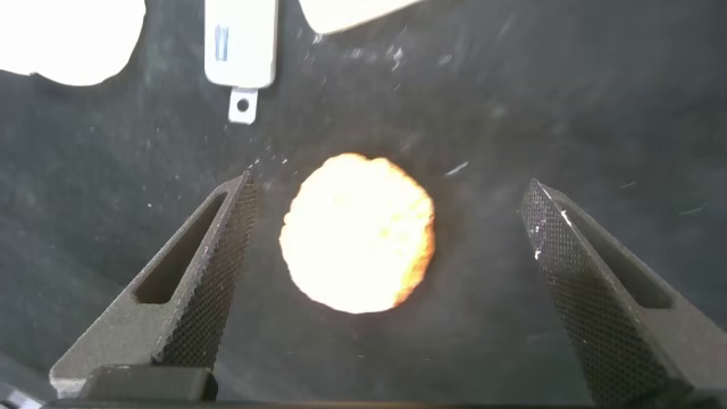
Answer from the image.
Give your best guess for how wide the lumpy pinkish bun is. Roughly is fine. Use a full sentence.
To grasp the lumpy pinkish bun, the gripper must open about 3 inches.
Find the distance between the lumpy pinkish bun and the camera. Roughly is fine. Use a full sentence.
The camera sees the lumpy pinkish bun at a depth of 7 inches.
